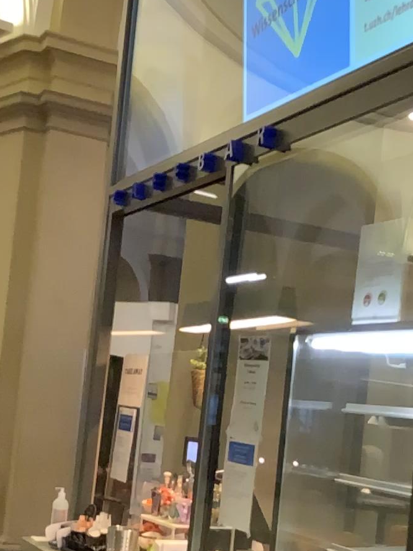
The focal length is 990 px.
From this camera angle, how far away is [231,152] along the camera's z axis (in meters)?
3.41

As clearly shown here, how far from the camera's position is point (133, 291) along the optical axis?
4.33 metres

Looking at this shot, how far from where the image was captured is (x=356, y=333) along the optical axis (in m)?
2.65

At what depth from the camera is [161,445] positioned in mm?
4118

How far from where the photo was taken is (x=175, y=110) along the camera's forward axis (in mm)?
4479

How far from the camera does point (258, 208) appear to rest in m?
3.73

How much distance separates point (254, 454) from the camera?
9.74 feet

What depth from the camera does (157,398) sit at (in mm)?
4203

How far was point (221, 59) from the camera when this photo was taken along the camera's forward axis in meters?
4.46
